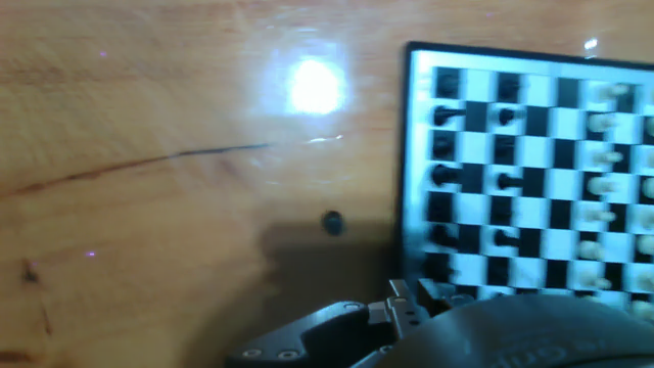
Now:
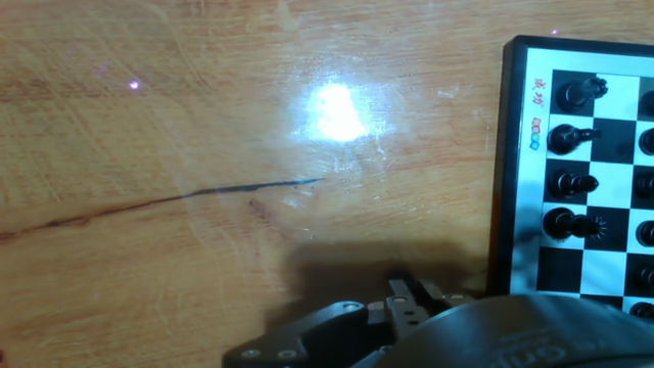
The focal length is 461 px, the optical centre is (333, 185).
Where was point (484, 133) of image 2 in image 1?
[389, 110]
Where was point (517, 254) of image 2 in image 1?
[412, 195]
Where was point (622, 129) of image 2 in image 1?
[479, 108]
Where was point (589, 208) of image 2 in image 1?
[457, 163]
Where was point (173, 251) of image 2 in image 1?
[163, 197]
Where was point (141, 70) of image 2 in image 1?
[133, 61]
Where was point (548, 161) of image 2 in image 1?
[430, 131]
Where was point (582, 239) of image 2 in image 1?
[456, 185]
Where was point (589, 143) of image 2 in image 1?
[458, 118]
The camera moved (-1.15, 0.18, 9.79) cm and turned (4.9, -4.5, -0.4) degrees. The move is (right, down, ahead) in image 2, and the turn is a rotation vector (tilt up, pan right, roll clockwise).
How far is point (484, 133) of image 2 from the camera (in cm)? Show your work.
In image 1: (389, 110)
Lens distortion: small
Without the rotation = (389, 110) rotated by (-4.9, 4.5, 0.4) degrees = (426, 150)
Disparity in x = 426 − 484 = -58 px
Pixels from centre = 426 − 333 = 93 px
Depth = (focal length × move right − pixels from centre × move ahead) ÷ disparity = (461 × (-1.15) − 93 × 9.79) ÷ (-58) = (-530.15 − 910.47) ÷ (-58) = -1440.62 ÷ (-58) = 24.8 cm
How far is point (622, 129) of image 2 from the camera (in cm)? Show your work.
In image 1: (479, 108)
Lens distortion: small
Without the rotation = (479, 108) rotated by (-4.9, 4.5, 0.4) degrees = (519, 148)
Disparity in x = 519 − 622 = -103 px
Pixels from centre = 519 − 333 = 186 px
Depth = (focal length × move right − pixels from centre × move ahead) ÷ disparity = (461 × (-1.15) − 186 × 9.79) ÷ (-103) = (-530.15 − 1820.94) ÷ (-103) = -2351.09 ÷ (-103) = 22.8 cm
